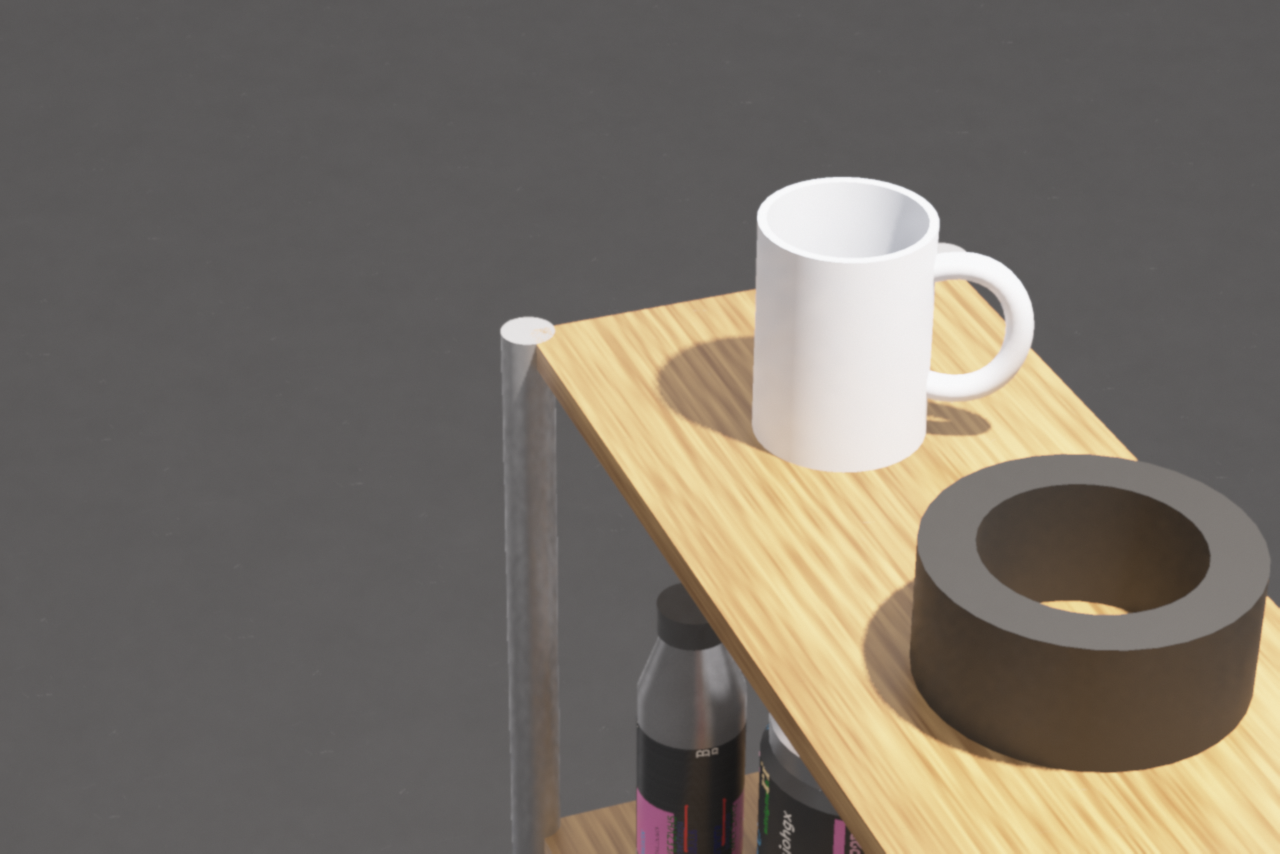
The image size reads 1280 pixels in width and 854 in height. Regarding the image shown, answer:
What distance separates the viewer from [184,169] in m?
2.99

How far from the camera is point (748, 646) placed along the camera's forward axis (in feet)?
3.39

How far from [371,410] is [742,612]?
1.59 meters

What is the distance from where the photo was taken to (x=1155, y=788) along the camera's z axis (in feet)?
3.18

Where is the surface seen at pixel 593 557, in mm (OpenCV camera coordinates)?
(-37, 103, 2425)

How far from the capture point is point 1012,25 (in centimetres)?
329.0

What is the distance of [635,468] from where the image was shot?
3.698 feet

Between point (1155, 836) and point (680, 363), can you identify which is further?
point (680, 363)

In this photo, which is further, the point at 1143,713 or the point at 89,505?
the point at 89,505

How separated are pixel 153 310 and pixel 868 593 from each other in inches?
70.13

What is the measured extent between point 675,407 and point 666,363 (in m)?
0.03

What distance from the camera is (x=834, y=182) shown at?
1132 mm

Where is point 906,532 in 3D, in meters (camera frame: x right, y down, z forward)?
(0.095, 0.038, 1.092)

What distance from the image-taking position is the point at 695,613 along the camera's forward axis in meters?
1.24

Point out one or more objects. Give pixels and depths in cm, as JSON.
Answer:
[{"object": "mug", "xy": [860, 324], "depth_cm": 109.3}]

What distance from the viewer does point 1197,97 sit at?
10.305 feet

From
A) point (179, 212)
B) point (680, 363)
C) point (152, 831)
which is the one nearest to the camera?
point (680, 363)

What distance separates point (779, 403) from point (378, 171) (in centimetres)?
190.9
